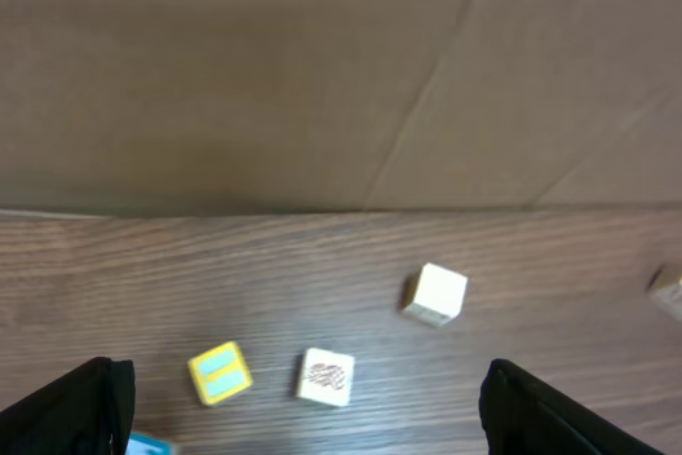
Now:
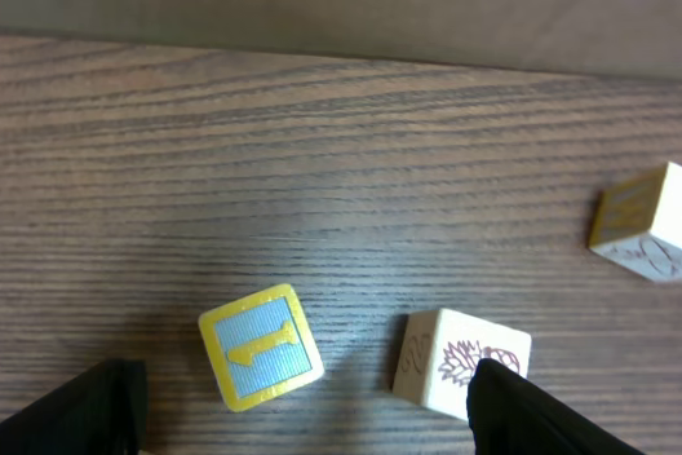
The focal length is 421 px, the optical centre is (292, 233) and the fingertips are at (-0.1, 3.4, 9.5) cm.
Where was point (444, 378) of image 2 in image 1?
[310, 381]
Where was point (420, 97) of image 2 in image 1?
[307, 233]
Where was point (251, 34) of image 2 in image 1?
[211, 209]
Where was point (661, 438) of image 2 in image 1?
[442, 411]
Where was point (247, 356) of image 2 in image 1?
[213, 377]
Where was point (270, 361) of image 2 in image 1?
[225, 379]
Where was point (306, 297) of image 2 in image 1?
[248, 350]
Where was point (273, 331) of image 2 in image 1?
[226, 365]
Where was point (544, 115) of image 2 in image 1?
[377, 237]
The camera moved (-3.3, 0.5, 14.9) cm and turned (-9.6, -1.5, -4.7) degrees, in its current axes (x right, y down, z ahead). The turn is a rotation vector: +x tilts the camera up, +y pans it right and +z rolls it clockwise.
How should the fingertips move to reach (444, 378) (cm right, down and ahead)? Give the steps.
Match in image 1: (310, 381)
Lens distortion: small
Without the rotation = (310, 381) rotated by (9.6, 1.5, 4.7) degrees = (311, 307)
Disparity in x = 311 - 444 = -133 px
Pixels from centre = 311 - 292 = 19 px
Depth = (focal length * move right - pixels from centre * move ahead) / disparity = (421 * (-3.3) - 19 * 14.9) / (-133) = (-1389.3 - 283.1) / (-133) = -1672.4 / (-133) = 12.6 cm
Right of the camera = (x - centre x) * depth / focal length = (444 - 292) * 12.6 / 421 = 4.5 cm
Down from the camera = (y - centre y) * depth / focal length = (378 - 233) * 12.6 / 421 = 4.3 cm
From the fingertips = (right, down, depth) - fingertips = (4.5, 4.3, 12.6) - (-0.1, 3.4, 9.5) = (4.6, 0.9, 3.1) cm
Is that point where the fingertips would close? no
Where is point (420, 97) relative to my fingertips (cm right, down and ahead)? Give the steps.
Match in image 1: (307, 233)
Lens distortion: small
Without the rotation = (307, 233) rotated by (9.6, 1.5, 4.7) degrees = (321, 164)
Disparity in x = 321 - 420 = -99 px
Pixels from centre = 321 - 292 = 29 px
Depth = (focal length * move right - pixels from centre * move ahead) / disparity = (421 * (-3.3) - 29 * 14.9) / (-99) = (-1389.3 - 432.1) / (-99) = -1821.4 / (-99) = 18.4 cm
Right of the camera = (x - centre x) * depth / focal length = (420 - 292) * 18.4 / 421 = 5.6 cm
Down from the camera = (y - centre y) * depth / focal length = (97 - 233) * 18.4 / 421 = -5.9 cm
From the fingertips = (right, down, depth) - fingertips = (5.6, -5.9, 18.4) - (-0.1, 3.4, 9.5) = (5.7, -9.3, 8.9) cm
Is that point where the fingertips would close? no
